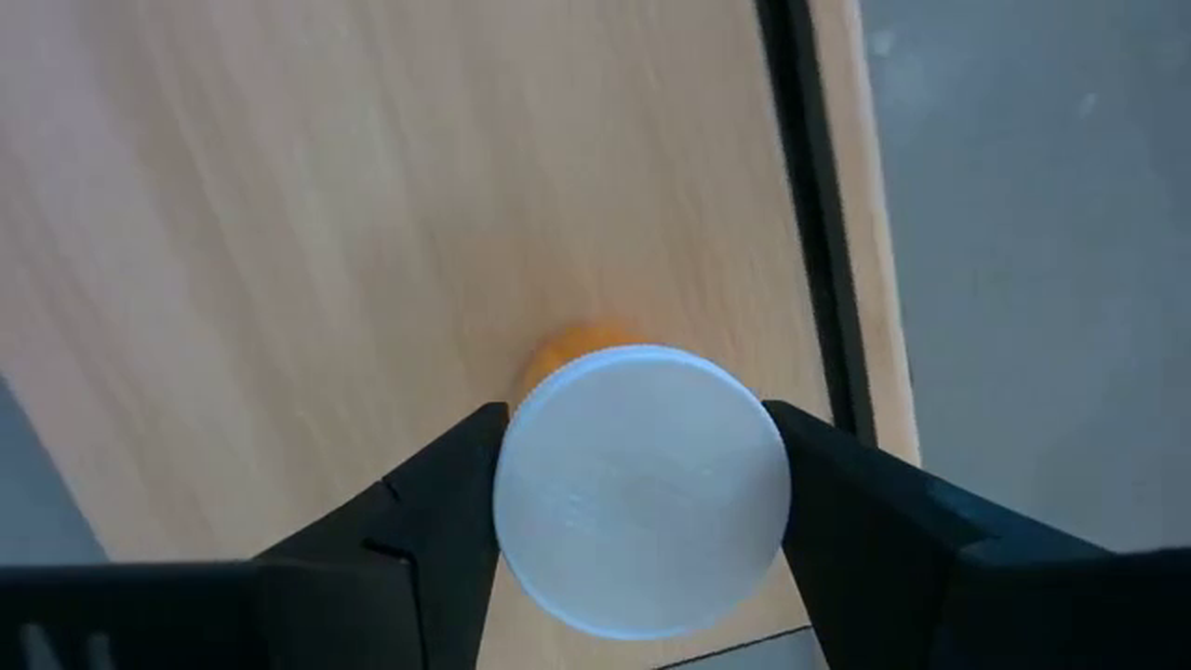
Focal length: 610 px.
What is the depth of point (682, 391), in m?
0.086
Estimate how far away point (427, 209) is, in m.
0.142
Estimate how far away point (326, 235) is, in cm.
14.2
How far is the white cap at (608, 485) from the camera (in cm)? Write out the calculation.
True size ≈ 4.3 cm
Opposite edges: (499, 464), (784, 521)
Apparent size = sqrt((784 - 499)^2 + (521 - 464)^2) = 291 px
Depth = focal length * true size / apparent size = 610 * 4.3 / 291 = 9.0 cm
